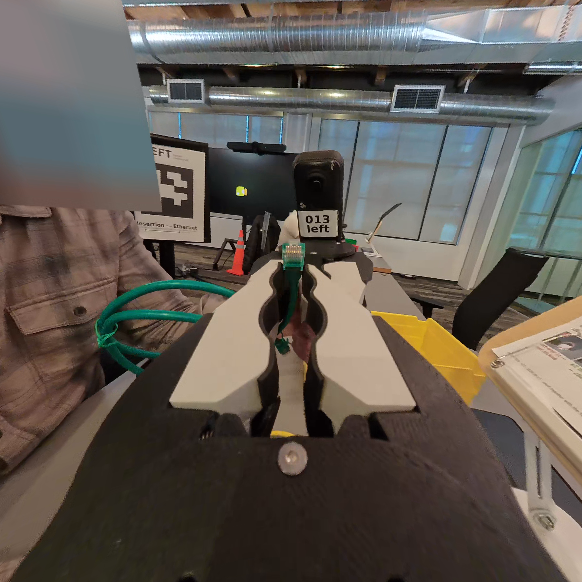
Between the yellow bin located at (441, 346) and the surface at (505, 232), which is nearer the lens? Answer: The yellow bin located at (441, 346) is closer.
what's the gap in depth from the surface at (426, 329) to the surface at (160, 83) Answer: Something like 3794 millimeters.
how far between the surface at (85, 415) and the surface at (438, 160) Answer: I get 5748 millimeters.
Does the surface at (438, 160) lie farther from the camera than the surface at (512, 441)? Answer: Yep
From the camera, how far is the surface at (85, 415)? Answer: Estimated at 350 millimeters.
